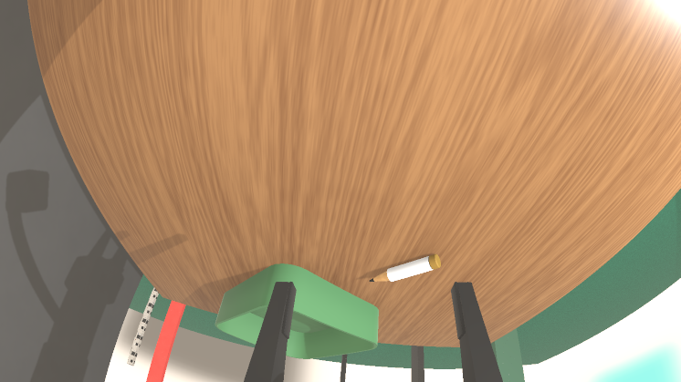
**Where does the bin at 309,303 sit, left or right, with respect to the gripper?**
left

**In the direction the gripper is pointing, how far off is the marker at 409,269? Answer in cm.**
9.9 cm

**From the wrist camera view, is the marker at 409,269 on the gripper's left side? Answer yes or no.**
no

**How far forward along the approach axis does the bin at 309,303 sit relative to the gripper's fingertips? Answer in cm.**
7.6 cm

